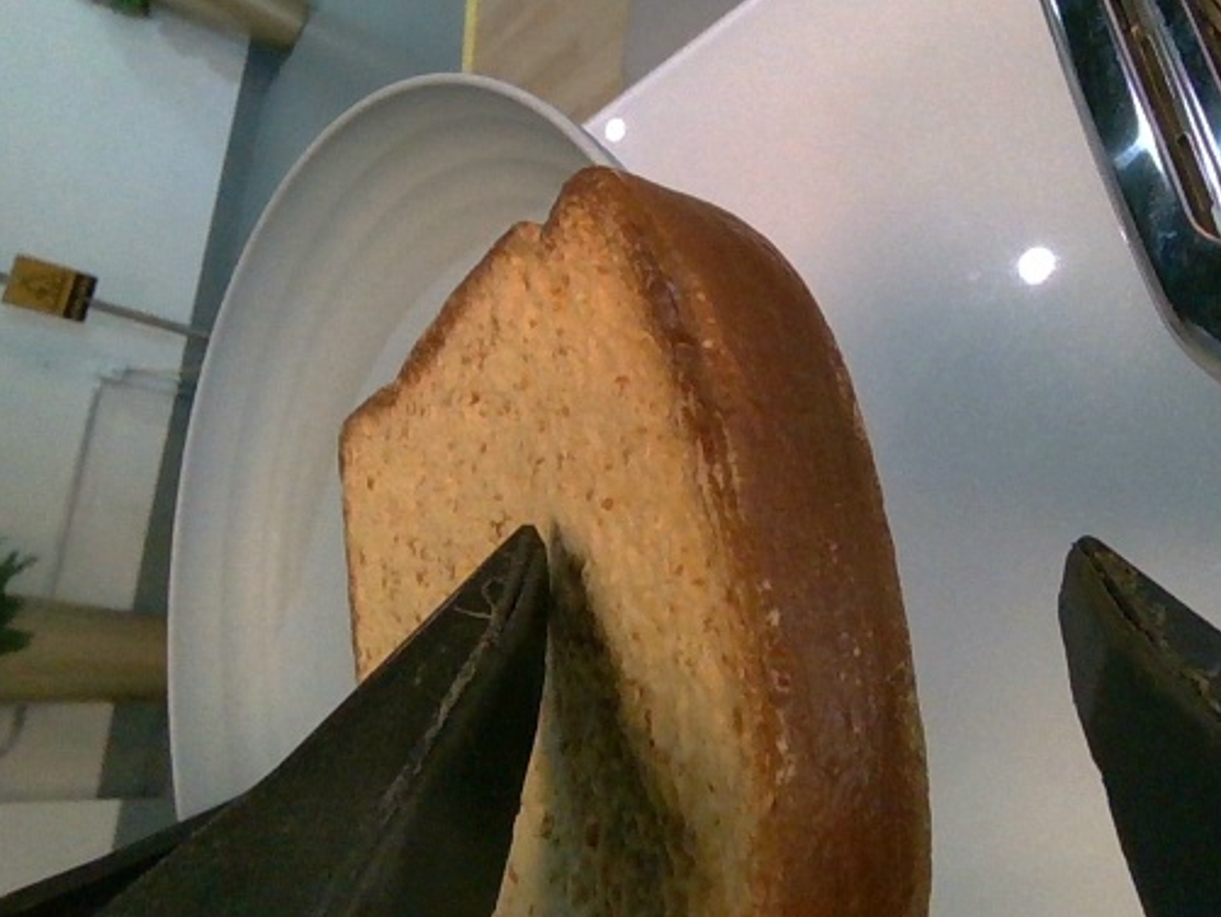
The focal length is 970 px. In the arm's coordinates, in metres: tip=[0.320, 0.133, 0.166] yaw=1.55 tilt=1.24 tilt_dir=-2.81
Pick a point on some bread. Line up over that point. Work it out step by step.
Bread: at (628, 387)
Spot straight below the gripper: (793, 566)
Error right in the picture ≈ -0.002 m
Error up in the picture ≈ 0.013 m
Picture right, in the arm's axes = (cos(yaw), sin(yaw)) = (cos(1.55), sin(1.55)) = (0.021, 1.000)
Picture up, in the arm's axes = (-sin(yaw), cos(yaw)) = (-1.000, 0.021)
Move = error right · picture right + error up · picture up = -0.002 · (0.021, 1.000) + 0.013 · (-1.000, 0.021) = (-0.013, -0.002) m
Target = tip + move = (0.320, 0.133) + (-0.013, -0.002) = (0.307, 0.131) m
Length of the move = √((-0.013)² + (-0.002)²) = 0.013 m
Lined up before moving (within 0.02 m)? 0.013 < 0.02, so yes
